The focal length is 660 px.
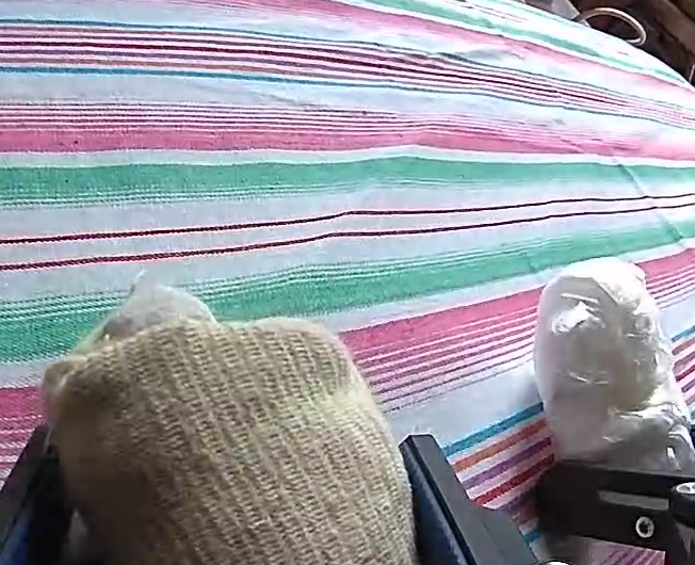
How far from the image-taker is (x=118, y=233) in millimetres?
156

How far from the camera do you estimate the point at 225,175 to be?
0.622 ft

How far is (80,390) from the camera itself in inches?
3.46

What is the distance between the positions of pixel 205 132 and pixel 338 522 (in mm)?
144

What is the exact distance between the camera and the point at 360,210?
0.209 meters

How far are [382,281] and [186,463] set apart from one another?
4.49 inches

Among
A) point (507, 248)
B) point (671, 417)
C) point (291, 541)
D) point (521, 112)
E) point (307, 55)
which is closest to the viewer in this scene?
point (291, 541)

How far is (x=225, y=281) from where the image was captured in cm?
16.2

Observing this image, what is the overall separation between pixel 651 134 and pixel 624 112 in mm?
26

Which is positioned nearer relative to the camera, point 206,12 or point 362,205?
point 362,205

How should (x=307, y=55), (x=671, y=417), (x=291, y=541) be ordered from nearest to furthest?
(x=291, y=541)
(x=671, y=417)
(x=307, y=55)

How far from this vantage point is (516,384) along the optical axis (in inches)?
7.47

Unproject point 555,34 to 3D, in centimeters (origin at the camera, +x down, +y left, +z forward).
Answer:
(-19.2, -17.1, 47.6)

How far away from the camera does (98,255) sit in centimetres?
14.8

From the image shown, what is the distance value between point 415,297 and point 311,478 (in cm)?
10.9

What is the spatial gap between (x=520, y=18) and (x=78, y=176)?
1.312 feet

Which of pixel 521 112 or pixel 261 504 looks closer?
pixel 261 504

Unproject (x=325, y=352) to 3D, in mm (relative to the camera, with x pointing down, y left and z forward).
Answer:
(11, 3, 104)

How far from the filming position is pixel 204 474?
85 millimetres

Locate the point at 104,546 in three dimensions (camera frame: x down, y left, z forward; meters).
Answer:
(0.040, 0.035, 0.087)

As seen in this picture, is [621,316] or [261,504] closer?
[261,504]

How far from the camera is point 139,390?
3.43 inches

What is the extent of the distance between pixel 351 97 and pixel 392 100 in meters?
0.022
